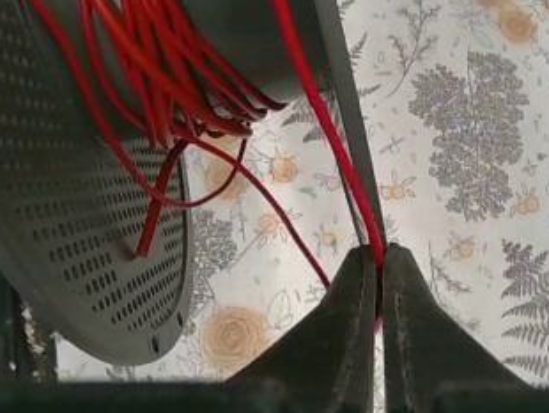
Operator: So how much further back is point (434, 163) than point (52, 4), then (cm)?
Robot: 32.2 cm
Operator: Is it point (440, 339) or point (199, 351) that's closer to the camera?
Robot: point (440, 339)
Operator: Straight-line distance, point (440, 339) to point (229, 220) (cm)?
Robot: 39.0 cm
Operator: How far away does point (229, 220) sit from the point where this was shot (cm)?
Robot: 47.8 cm
Operator: From this vantage point, how far off is point (548, 266) (cm)?
Robot: 46.2 cm
Operator: At what distance from the camera does point (23, 254) appear (cm)?
Robot: 13.3 cm
Operator: What is the Euclidean distance between point (52, 4) and point (434, 163) (cm)?
Robot: 36.1 cm
